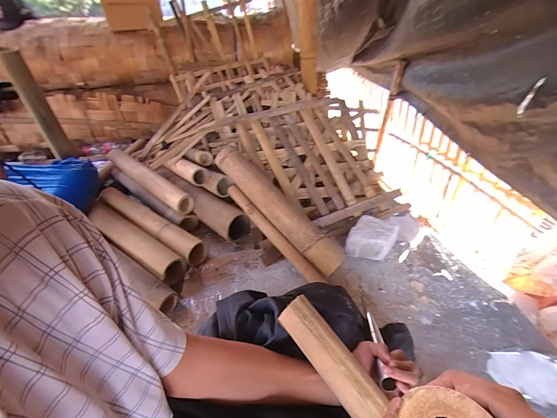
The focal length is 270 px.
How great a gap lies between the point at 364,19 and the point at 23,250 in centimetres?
220.4

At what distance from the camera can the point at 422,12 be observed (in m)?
1.331

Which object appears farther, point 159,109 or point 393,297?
point 159,109

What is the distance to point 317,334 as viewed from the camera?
0.448 metres

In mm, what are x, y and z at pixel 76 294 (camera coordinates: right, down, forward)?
(-174, 74, 235)

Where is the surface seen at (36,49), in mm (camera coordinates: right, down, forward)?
(-1002, -660, 1126)

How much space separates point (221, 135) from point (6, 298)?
97.2 centimetres

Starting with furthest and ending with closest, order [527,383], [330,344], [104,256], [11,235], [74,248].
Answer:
[527,383] > [330,344] > [104,256] > [74,248] > [11,235]

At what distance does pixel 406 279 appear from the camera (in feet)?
2.508

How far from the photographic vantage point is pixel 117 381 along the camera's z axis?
28.3cm

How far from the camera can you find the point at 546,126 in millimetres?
951

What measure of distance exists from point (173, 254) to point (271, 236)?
28.5 cm

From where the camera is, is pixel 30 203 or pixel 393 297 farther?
pixel 393 297

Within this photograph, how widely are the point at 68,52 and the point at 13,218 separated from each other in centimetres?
142.5

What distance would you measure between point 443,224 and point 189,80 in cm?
167.0

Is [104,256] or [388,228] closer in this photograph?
[104,256]

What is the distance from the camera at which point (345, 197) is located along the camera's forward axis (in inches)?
36.26

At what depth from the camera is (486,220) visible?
4.965ft

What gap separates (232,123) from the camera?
1.044 metres

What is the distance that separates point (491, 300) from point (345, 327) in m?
0.462

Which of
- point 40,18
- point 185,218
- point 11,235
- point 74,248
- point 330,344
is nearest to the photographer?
point 11,235

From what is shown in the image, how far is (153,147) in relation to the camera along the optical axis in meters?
1.121

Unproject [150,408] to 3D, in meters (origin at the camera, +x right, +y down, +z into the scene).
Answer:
(-0.147, 0.229, 0.312)
